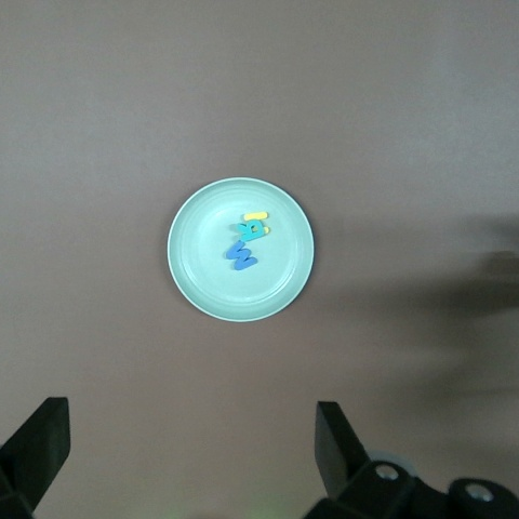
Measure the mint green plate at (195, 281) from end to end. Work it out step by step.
Real size ≈ 20.1 cm
Opposite edges: (167, 249), (314, 249)
Apparent size = 314 − 167 = 147 px
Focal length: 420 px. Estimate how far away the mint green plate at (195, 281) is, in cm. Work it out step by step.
Depth = focal length × real size / apparent size = 420 × 20.1 / 147 = 57.4 cm
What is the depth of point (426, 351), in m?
0.610
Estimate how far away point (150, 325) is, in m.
0.628
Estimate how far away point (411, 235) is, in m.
0.580
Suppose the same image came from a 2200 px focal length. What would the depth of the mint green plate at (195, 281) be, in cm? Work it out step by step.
Depth = focal length × real size / apparent size = 2200 × 20.1 / 147 = 300.8 cm
